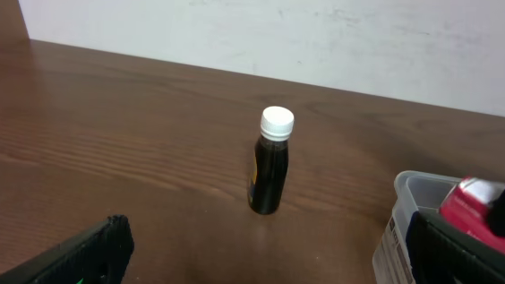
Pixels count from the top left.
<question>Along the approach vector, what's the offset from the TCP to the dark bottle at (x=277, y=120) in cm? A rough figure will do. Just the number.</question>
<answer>16</answer>
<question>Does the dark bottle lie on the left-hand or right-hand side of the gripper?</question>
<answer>right</answer>
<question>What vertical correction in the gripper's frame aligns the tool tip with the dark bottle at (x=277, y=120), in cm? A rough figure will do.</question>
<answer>down: 4</answer>
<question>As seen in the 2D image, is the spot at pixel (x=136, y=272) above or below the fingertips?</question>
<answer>below</answer>
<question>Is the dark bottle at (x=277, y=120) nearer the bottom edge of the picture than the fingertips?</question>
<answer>no</answer>
